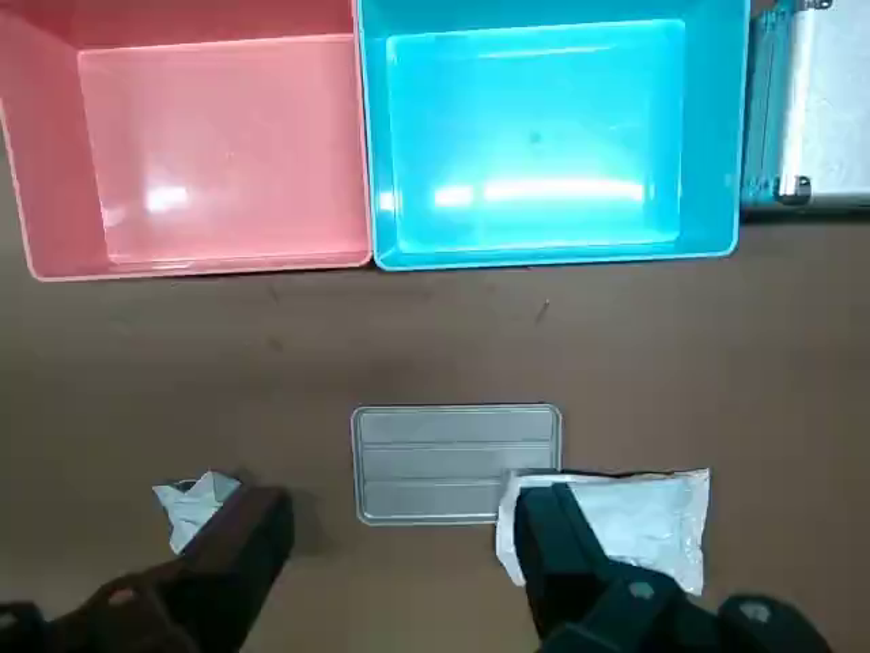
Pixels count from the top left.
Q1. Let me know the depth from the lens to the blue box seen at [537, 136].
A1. 21 inches.

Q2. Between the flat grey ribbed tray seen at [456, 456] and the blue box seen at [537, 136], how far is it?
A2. 14 inches.

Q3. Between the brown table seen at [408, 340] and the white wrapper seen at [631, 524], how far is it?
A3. 13 inches.

